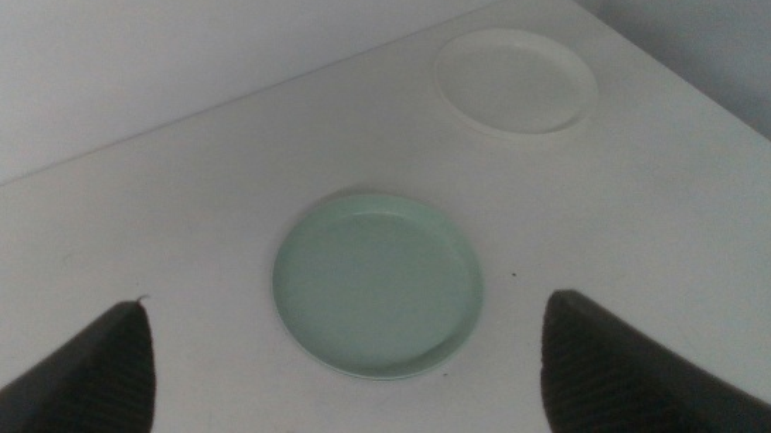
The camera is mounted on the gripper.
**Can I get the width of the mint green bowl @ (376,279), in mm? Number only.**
186

